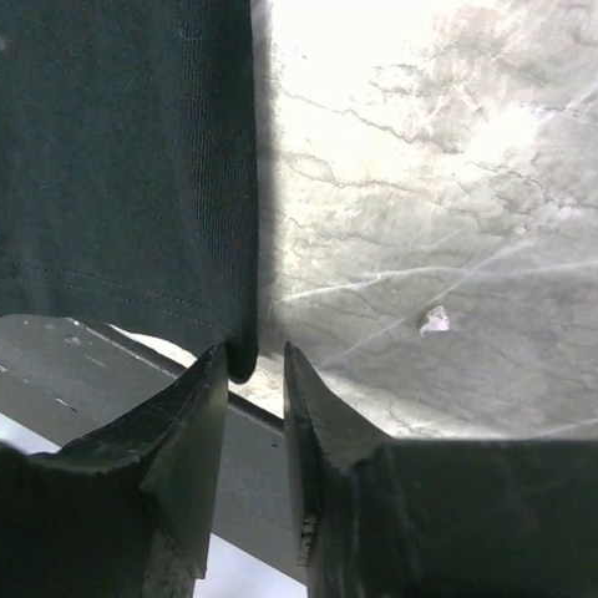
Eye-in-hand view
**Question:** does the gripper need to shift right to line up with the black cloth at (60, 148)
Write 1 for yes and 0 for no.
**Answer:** 0

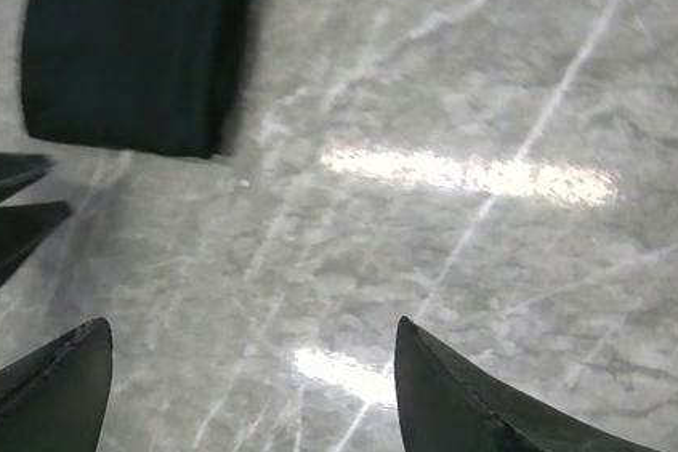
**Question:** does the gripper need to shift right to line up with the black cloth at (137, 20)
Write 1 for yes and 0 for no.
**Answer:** 0

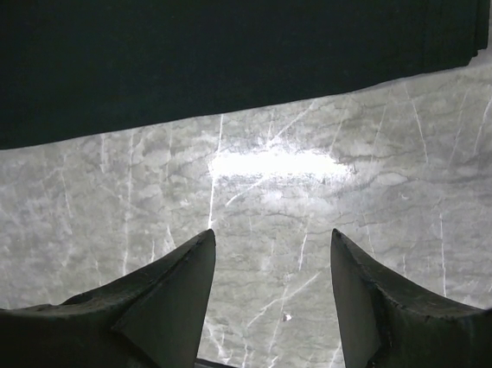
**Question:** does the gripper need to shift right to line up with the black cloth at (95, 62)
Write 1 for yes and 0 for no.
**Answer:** 0

